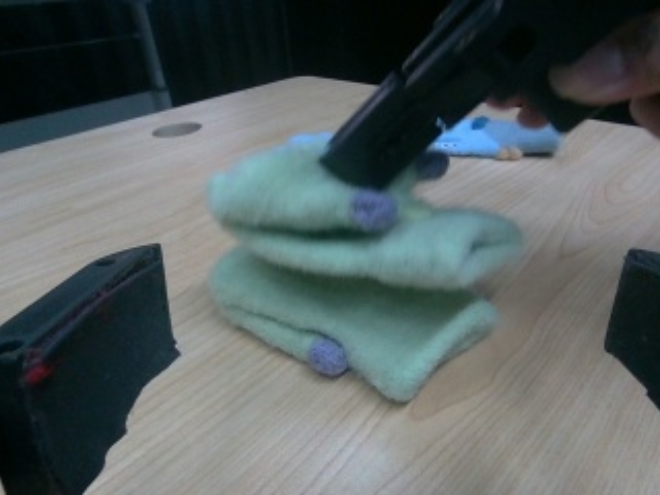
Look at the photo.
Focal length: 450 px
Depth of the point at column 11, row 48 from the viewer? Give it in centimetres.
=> Close to 140.5 cm.
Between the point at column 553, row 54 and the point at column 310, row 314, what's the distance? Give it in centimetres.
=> 11.8 cm
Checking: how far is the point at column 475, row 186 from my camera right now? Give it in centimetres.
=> Close to 30.3 cm.
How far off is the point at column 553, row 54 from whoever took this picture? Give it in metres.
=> 0.111 m, roughly.
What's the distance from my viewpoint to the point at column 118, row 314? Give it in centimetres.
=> Roughly 7.8 cm.
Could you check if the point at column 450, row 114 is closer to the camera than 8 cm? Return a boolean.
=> false
